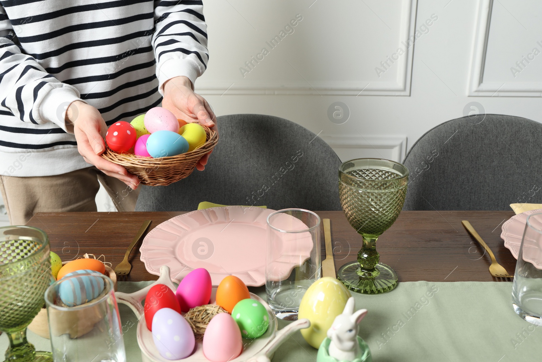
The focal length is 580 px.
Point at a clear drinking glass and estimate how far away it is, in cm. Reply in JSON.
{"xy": [291, 259], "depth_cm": 72.2}
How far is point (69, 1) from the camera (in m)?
1.133
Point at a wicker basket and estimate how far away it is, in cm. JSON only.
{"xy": [164, 164], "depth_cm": 88.6}
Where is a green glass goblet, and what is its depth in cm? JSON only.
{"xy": [371, 218], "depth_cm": 77.9}
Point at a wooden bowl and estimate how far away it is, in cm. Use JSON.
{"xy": [42, 315], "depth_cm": 67.4}
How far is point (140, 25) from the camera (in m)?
1.235
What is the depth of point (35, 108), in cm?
102.3
